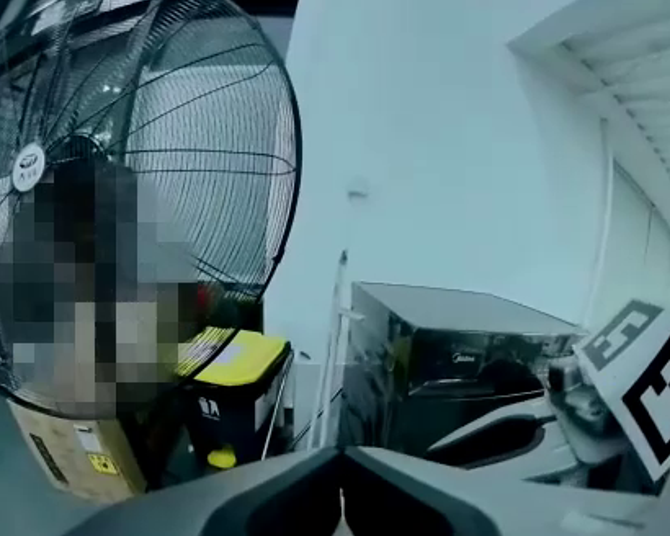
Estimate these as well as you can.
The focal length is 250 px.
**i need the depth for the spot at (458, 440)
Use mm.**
roughly 154 millimeters

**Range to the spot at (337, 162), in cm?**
roughly 104.9 centimeters

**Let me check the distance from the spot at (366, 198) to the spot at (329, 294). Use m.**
roughly 0.451 meters

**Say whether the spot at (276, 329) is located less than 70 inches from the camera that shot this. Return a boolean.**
true

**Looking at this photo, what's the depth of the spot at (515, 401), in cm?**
roughly 40.2 centimeters

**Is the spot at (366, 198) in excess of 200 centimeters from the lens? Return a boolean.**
false

